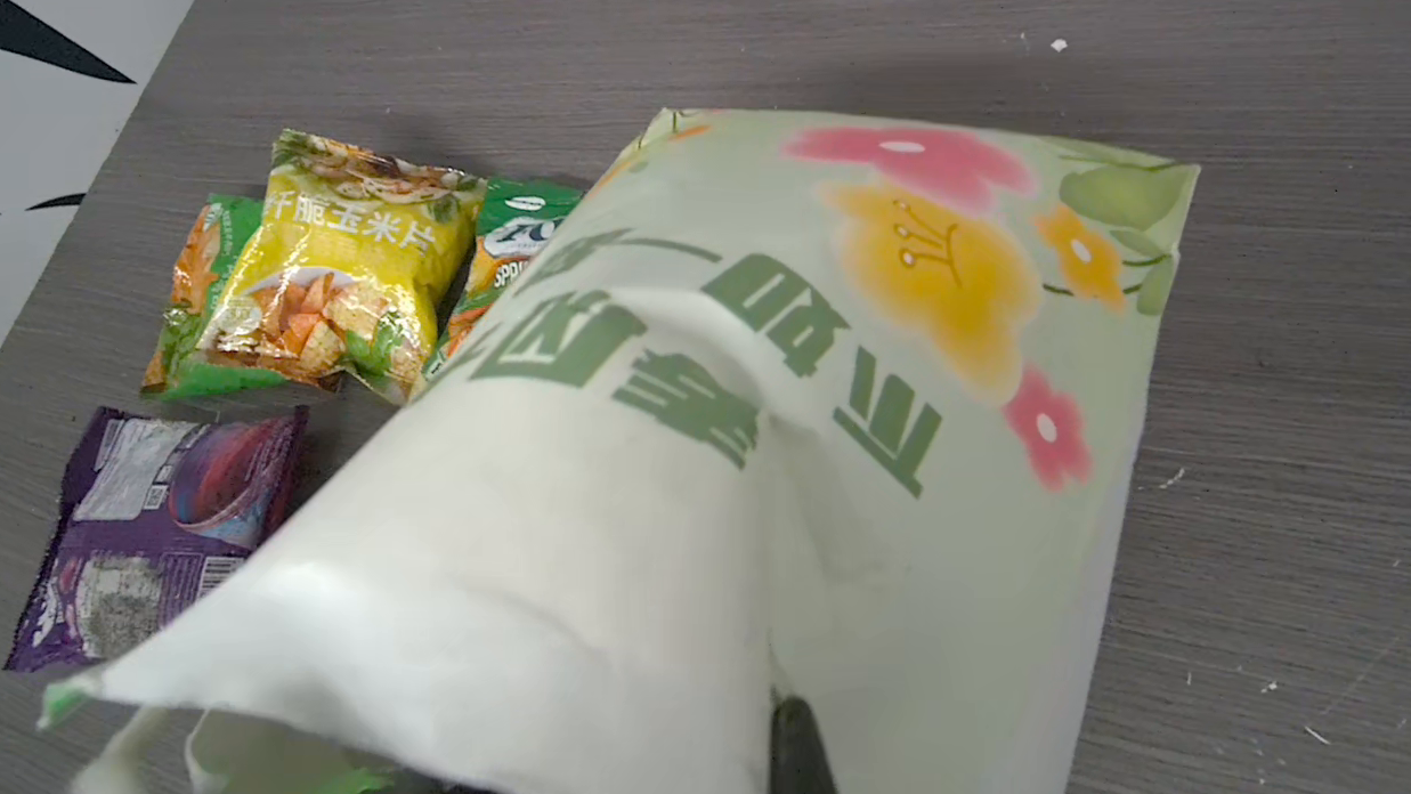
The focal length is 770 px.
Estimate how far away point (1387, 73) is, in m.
0.343
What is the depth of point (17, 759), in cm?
41.6
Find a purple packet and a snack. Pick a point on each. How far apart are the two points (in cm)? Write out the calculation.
Purple packet: pixel (173, 501), depth ~ 40.8 cm
Snack: pixel (325, 301), depth ~ 40.6 cm
Offset across the image ~ 12.9 cm
Depth offset = 40.8 - 40.6 = 0.2 cm
Straight-line distance = sqrt(offset across the image**2 + depth offset**2) = sqrt(12.9**2 + 0.2**2) = 12.9 cm
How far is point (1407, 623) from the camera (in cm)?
26.7
